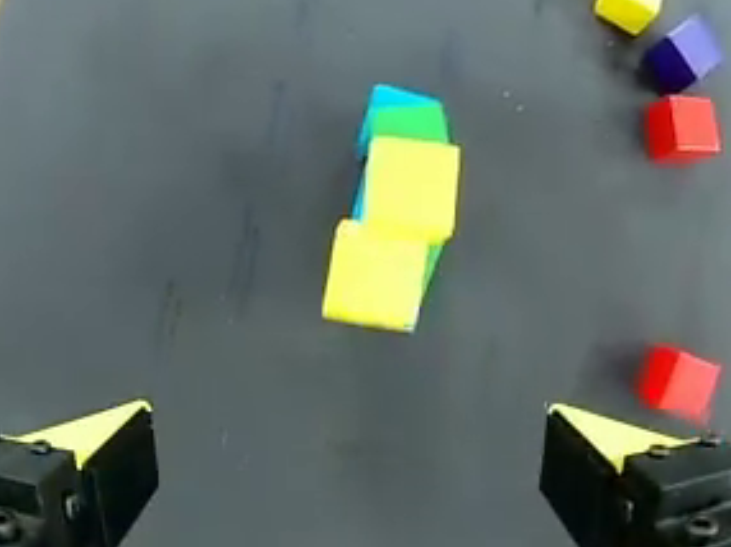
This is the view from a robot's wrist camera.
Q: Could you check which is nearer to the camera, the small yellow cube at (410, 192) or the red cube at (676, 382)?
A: Looking at the small yellow cube at (410, 192) and the red cube at (676, 382), the camera sits closer to the small yellow cube.
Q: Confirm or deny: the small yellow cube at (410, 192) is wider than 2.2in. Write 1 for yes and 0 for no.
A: 0
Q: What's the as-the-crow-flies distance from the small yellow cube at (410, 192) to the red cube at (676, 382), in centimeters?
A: The straight-line distance between the small yellow cube at (410, 192) and the red cube at (676, 382) is 17.2cm.
